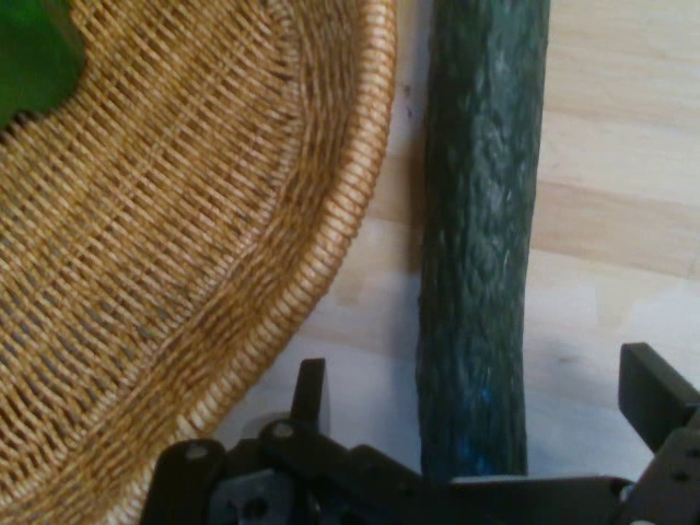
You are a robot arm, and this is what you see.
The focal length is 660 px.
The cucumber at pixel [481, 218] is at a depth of 19.9 centimeters.
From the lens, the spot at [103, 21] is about 25.9 centimeters away.
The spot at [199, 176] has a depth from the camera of 24.9 centimeters.
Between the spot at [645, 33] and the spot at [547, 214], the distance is 6.9 centimeters.
